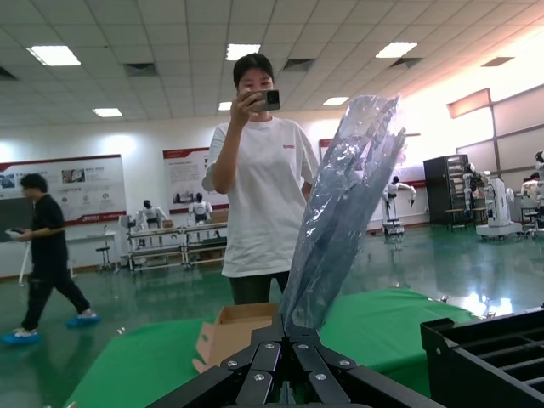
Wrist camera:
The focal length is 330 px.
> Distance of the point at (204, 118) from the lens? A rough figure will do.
About 8.75 metres from the camera.
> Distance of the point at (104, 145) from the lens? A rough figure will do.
About 8.25 metres from the camera.
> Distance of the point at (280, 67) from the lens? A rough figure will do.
About 6.35 metres from the camera.
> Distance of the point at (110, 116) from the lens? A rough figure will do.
About 7.87 metres from the camera.
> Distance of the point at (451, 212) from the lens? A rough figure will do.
About 8.23 metres from the camera.
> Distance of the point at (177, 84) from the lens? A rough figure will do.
About 6.63 metres from the camera.
